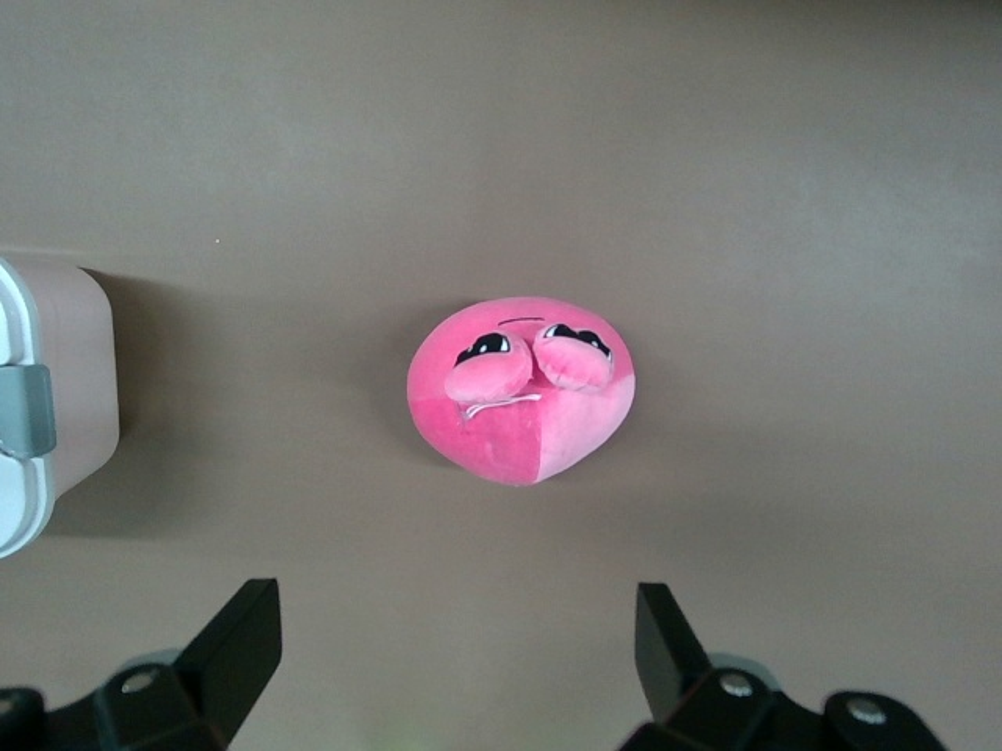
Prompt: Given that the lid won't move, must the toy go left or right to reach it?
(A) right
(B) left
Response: (B)

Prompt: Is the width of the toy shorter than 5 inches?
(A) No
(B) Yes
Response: (A)

